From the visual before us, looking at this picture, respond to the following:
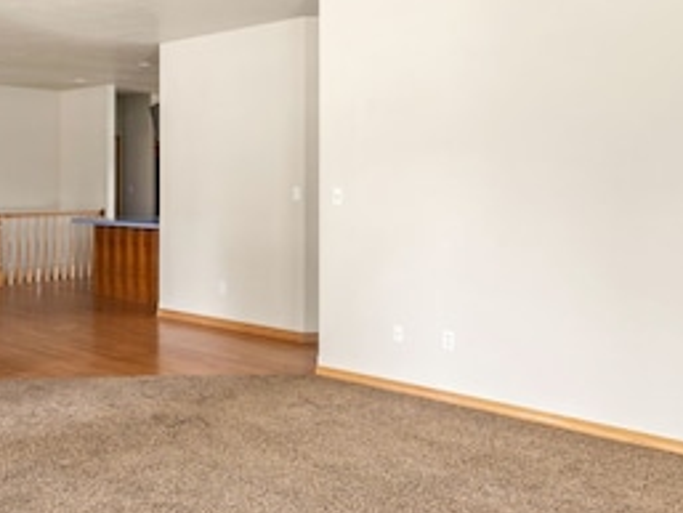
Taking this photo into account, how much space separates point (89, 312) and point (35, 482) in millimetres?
4564

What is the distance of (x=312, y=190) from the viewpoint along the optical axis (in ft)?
20.8

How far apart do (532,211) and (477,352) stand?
88 cm

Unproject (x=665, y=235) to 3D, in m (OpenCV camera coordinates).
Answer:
(1.55, -0.12, 3.83)

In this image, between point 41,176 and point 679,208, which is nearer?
point 679,208

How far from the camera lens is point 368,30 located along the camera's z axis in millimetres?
4957

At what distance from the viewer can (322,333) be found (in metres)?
5.35

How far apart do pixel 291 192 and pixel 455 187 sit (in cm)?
212

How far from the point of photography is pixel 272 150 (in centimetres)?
650

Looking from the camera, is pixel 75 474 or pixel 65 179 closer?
pixel 75 474

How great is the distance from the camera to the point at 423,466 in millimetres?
3644

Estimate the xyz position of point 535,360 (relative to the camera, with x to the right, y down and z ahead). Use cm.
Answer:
(104, 54, 434)

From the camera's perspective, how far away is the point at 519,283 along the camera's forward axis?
172 inches

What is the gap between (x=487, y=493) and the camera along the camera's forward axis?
335 cm

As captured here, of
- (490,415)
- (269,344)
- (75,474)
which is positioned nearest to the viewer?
(75,474)

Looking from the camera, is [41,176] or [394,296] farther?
[41,176]

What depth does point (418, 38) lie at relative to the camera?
470 centimetres

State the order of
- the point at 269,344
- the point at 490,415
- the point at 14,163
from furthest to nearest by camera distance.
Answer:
the point at 14,163, the point at 269,344, the point at 490,415

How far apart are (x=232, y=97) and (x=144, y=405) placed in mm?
3145

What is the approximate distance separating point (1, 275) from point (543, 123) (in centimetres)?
760

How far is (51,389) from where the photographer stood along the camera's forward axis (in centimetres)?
489

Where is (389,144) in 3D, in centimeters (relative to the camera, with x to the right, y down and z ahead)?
(30, -71, 492)

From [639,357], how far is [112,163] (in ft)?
25.8
